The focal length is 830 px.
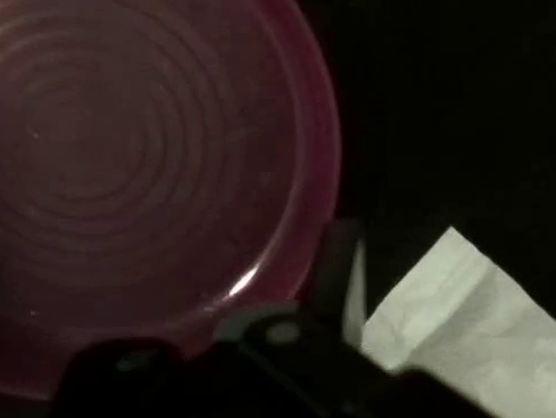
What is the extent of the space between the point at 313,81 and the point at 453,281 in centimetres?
8.7

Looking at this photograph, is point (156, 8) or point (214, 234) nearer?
point (156, 8)

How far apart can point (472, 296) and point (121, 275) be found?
130mm

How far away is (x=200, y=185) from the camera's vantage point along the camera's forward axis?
0.31 m

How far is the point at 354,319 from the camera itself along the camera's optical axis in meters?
0.14

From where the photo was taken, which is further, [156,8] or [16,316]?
[16,316]

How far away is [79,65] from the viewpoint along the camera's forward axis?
0.995 feet

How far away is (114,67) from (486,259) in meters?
0.15

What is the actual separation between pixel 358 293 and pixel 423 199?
0.17 meters

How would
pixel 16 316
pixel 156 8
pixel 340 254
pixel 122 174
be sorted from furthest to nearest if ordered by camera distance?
pixel 16 316 > pixel 122 174 > pixel 156 8 > pixel 340 254

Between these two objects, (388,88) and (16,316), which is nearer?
(388,88)

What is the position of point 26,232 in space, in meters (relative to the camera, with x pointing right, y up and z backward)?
(-0.089, -0.008, -0.325)

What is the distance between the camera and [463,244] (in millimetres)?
293

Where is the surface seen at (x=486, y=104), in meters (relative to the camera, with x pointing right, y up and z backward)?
(0.075, 0.038, -0.293)

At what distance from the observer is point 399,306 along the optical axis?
304 millimetres

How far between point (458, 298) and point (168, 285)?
0.354ft

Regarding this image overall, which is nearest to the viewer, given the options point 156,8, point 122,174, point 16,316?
point 156,8

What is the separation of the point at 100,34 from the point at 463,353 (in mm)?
176

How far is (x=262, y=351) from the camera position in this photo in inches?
4.51

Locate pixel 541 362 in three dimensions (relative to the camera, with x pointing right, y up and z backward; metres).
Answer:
(0.102, -0.060, -0.314)

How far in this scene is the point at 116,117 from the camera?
0.31 metres

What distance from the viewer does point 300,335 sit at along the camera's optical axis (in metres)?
0.12

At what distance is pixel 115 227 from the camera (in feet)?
1.05
